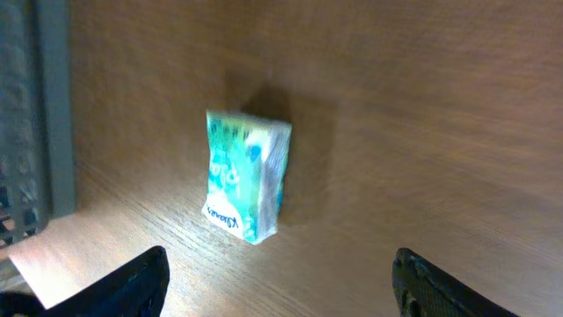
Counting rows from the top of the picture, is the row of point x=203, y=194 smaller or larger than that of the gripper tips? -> smaller
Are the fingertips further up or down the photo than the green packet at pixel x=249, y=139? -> down
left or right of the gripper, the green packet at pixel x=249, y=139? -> left
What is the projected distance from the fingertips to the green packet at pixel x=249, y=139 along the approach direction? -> 74 millimetres
